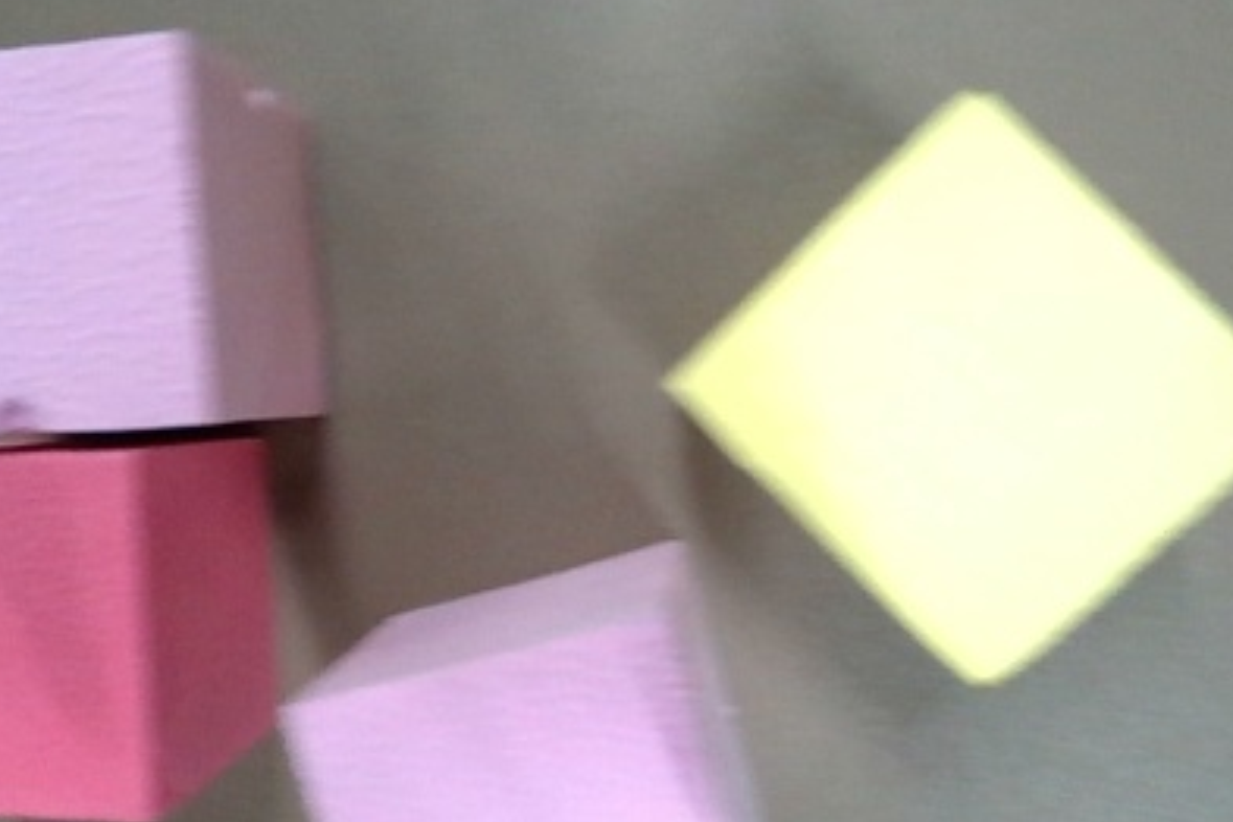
The yellow block at (986,393) — how wide is it in reality? Answer in mm. Digits only.
64
